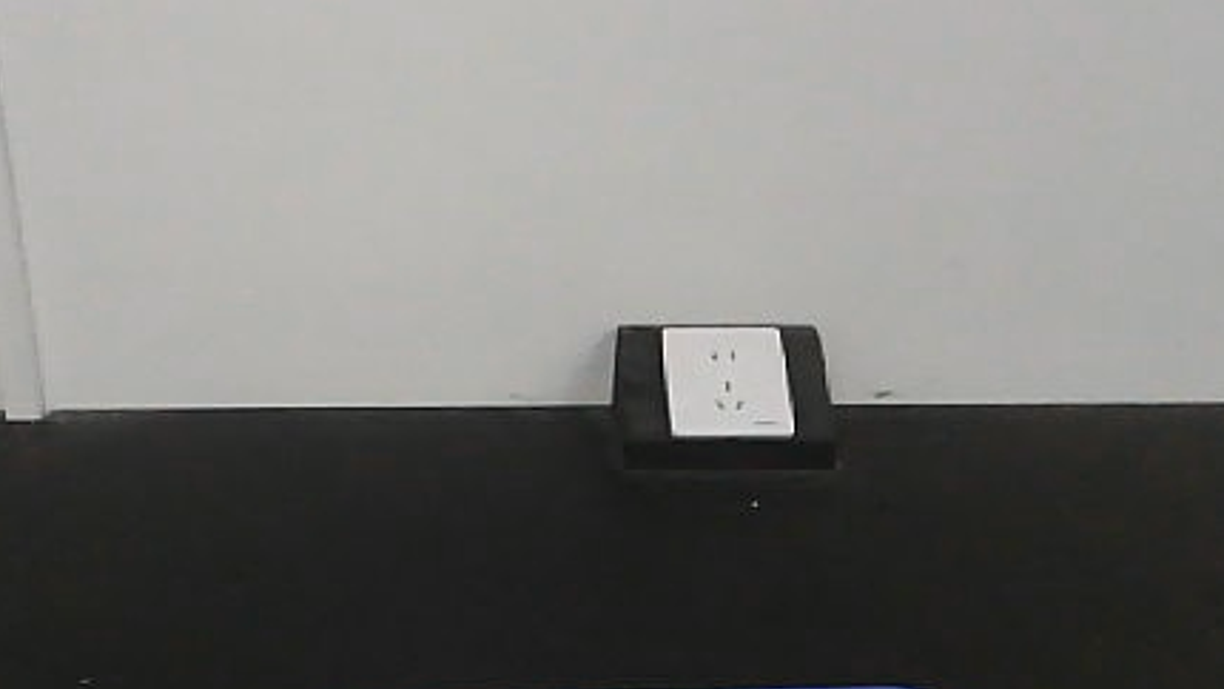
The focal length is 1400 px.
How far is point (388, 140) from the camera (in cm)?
96.5
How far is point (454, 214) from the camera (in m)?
0.990
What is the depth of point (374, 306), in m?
1.019
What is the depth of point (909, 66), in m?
0.947
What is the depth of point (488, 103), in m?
0.958
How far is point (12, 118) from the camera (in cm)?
95.1
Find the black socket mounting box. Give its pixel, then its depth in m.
(690, 400), 0.970 m
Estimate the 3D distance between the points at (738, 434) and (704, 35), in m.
0.271
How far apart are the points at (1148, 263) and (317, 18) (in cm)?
62.3
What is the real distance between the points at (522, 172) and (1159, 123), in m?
0.443
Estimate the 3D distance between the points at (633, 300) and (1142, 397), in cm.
40.3
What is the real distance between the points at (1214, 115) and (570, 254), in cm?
45.4
